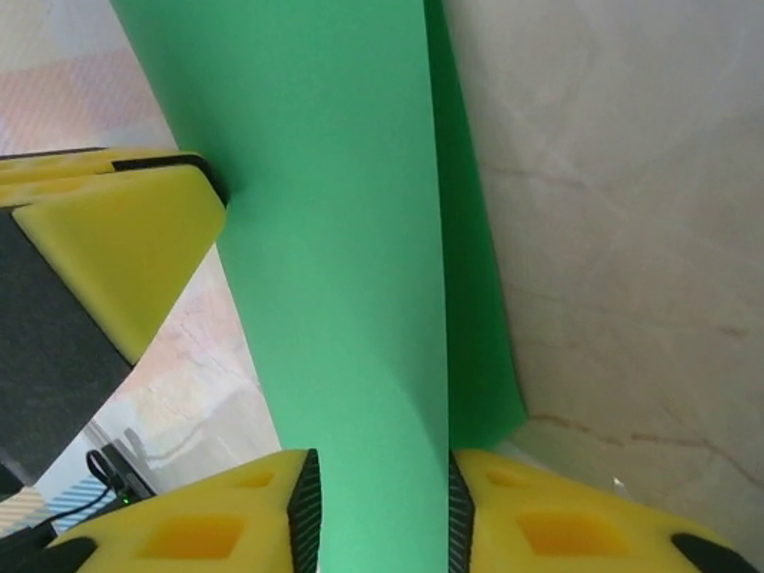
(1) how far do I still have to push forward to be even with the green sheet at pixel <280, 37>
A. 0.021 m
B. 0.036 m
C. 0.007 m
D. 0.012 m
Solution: B
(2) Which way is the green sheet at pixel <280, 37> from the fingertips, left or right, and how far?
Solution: Left 0.017 m.
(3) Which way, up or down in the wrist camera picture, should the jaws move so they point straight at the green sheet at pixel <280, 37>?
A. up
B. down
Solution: A
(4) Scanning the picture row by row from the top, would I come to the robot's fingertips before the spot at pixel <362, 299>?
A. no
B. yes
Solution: A
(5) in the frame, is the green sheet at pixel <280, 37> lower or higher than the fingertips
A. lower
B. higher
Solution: B
